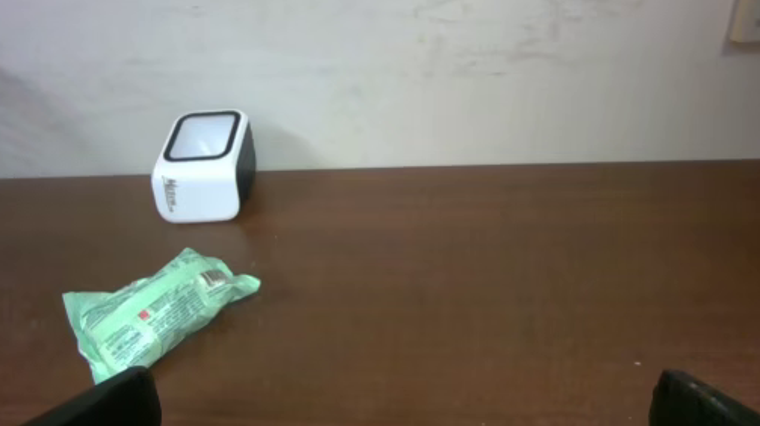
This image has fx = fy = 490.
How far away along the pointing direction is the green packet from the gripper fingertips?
17.9 centimetres.
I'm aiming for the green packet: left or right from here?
Left.
